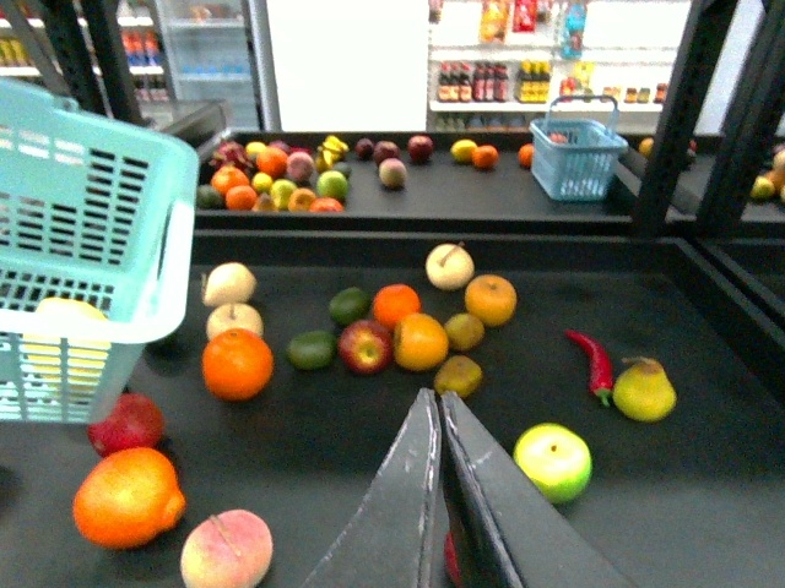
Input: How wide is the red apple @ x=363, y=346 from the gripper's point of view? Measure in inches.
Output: Looks like 3.2 inches.
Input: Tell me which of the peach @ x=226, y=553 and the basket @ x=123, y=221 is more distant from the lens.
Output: The farther one is the basket.
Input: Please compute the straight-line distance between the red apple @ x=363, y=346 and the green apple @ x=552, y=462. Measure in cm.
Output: ~30.7 centimeters
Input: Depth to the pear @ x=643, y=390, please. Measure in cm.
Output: Maybe 65.2 centimeters.
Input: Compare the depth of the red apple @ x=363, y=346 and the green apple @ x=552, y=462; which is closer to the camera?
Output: The closer one is the green apple.
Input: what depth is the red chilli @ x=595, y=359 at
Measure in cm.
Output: Its depth is about 75.5 centimeters.
